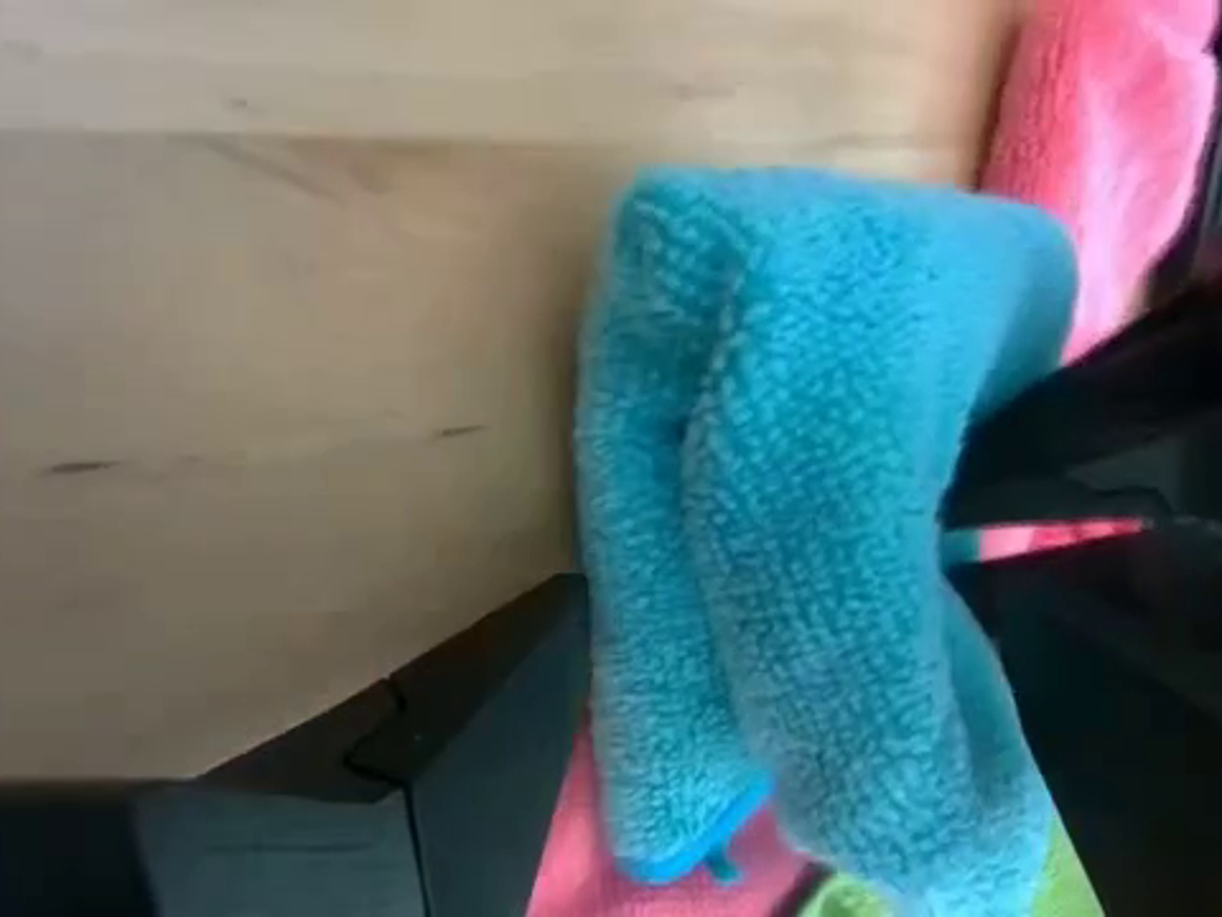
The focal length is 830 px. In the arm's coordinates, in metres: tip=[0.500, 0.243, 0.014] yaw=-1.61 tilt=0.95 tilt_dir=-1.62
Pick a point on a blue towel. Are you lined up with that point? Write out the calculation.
Blue towel: pixel (828, 314)
Going straight down, the gripper lands at: (812, 604)
Error right in the picture: about -0.003 m
Error up in the picture: about 0.039 m
Picture right, in the arm's axes = (cos(yaw), sin(yaw)) = (cos(-1.61), sin(-1.61)) = (-0.039, -0.999)
Picture up, in the arm's axes = (-sin(yaw), cos(yaw)) = (0.999, -0.039)
Move = error right * picture right + error up * picture up = -0.003 * (-0.039, -0.999) + 0.039 * (0.999, -0.039) = (0.039, 0.001) m
Target = tip + move = (0.500, 0.243) + (0.039, 0.001) = (0.539, 0.244) m
Distance to move = sqrt(0.039^2 + 0.001^2) = 0.039 m
Lined up (within 0.02 m)? 0.039 >= 0.02, so no
